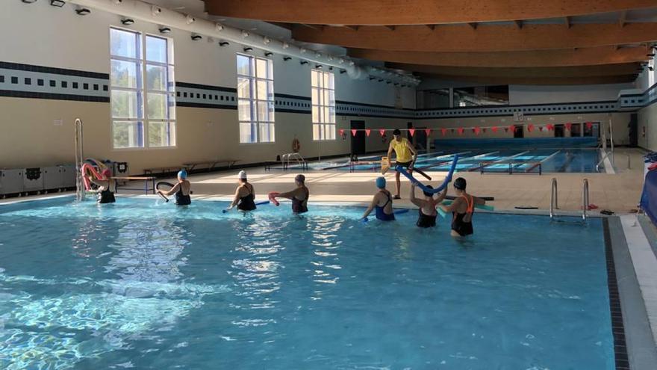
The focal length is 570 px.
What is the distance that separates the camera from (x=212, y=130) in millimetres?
18844

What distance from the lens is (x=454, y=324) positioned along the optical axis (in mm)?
4113

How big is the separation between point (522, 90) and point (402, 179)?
2432 cm

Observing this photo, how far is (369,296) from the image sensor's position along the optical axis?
487 centimetres

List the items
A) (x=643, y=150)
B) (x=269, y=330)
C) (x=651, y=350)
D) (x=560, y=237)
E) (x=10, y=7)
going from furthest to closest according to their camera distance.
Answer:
(x=643, y=150) > (x=10, y=7) > (x=560, y=237) > (x=269, y=330) > (x=651, y=350)

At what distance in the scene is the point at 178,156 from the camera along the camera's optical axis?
57.1 ft

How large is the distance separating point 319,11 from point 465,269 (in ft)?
36.5

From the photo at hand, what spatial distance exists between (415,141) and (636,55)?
18101 millimetres

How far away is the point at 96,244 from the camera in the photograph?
24.0 ft

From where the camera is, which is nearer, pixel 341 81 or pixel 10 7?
pixel 10 7

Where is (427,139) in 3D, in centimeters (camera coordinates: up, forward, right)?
(268, 3325, 581)

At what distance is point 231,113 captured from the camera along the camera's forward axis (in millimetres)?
19766

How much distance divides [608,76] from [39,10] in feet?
98.4

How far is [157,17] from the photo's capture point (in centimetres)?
1460

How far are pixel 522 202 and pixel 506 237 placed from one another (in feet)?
8.43

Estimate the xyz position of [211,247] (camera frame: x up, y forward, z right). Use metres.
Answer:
(-0.78, 7.05, -1.45)

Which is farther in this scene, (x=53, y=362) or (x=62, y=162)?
(x=62, y=162)

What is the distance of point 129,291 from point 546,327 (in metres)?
3.55

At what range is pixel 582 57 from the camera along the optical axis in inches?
868

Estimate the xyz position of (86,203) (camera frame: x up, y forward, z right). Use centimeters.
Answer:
(-37, 1127, -482)

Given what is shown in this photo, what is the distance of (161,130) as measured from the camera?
55.6 ft

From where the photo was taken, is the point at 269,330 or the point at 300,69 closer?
the point at 269,330

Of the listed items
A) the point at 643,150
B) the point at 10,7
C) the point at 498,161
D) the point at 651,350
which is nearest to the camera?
the point at 651,350
